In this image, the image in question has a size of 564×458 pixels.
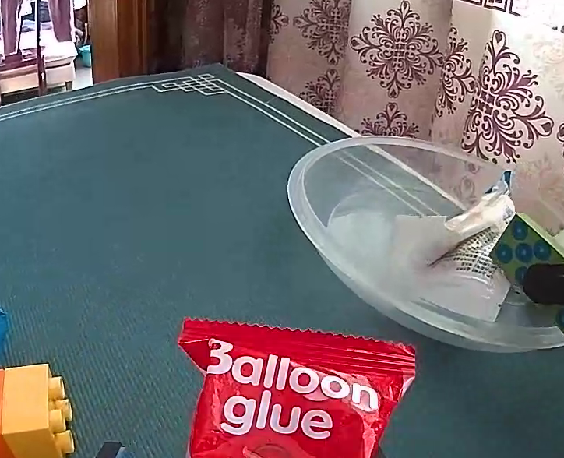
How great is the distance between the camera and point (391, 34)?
627mm

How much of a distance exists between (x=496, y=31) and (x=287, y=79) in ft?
1.593

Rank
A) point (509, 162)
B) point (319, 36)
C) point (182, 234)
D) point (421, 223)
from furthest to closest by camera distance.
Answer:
point (319, 36) > point (509, 162) > point (182, 234) > point (421, 223)

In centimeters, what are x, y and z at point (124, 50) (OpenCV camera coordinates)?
(-21.6, -26.4, 62.9)

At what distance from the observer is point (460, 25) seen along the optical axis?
0.508 m

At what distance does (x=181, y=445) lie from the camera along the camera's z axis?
0.179 meters

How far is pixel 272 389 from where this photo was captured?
111 millimetres

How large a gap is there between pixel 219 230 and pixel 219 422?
0.210m

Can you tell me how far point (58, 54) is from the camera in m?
2.797

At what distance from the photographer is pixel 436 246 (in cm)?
26.1

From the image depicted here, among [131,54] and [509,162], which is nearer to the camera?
[509,162]

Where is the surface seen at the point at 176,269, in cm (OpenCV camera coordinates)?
(-6.1, 2.3, 27.2)

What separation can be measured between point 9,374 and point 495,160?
447mm

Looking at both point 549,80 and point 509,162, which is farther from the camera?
point 509,162

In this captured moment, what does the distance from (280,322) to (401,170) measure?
0.205 m

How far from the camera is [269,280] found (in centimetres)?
27.4

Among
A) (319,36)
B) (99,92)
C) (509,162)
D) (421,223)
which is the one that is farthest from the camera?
(319,36)

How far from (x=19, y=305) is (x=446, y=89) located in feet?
1.694

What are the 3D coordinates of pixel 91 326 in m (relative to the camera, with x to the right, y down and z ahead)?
(-0.097, 0.048, 0.227)

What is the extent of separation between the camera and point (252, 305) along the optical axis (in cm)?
25.5

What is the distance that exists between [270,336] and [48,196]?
0.270 m

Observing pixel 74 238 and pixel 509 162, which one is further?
pixel 509 162

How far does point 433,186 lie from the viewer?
0.402 metres
